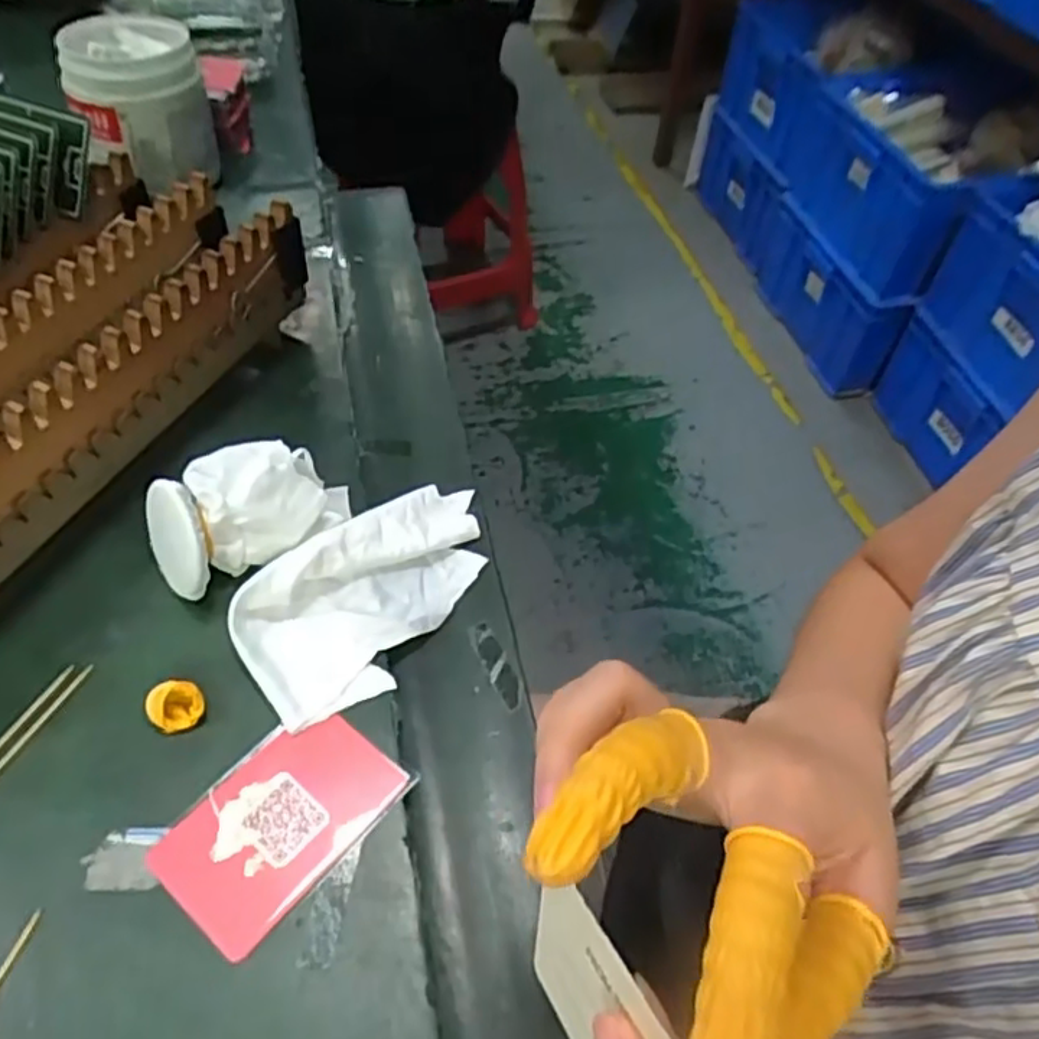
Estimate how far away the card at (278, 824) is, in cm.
30.7
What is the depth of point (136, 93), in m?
0.552
